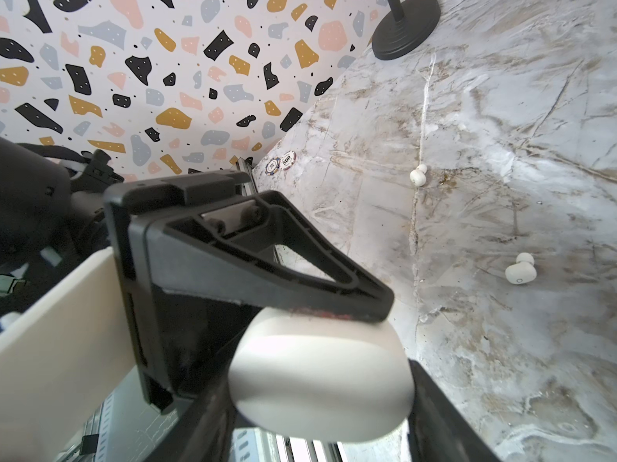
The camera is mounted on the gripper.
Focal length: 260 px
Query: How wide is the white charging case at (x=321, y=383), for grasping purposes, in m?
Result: Just about 0.040 m.
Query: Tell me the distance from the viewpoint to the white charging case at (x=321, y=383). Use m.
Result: Its depth is about 0.080 m.
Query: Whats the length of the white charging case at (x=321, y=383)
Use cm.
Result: It measures roughly 5.7 cm.
